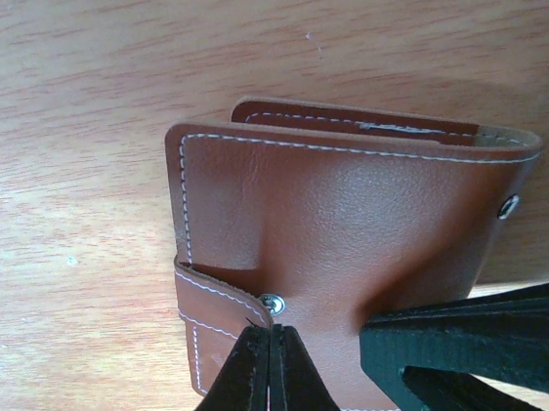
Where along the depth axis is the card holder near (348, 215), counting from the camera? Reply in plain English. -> The z-distance from the camera to the card holder near (348, 215) is 92 millimetres.
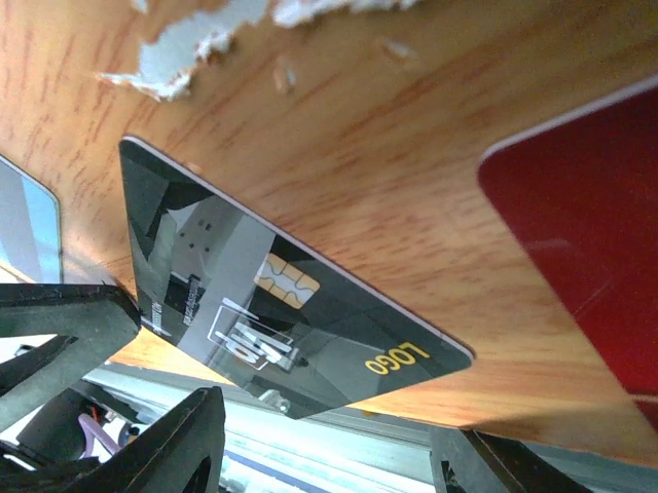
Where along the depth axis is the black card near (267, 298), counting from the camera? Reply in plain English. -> The z-distance from the camera to the black card near (267, 298) is 63 millimetres.
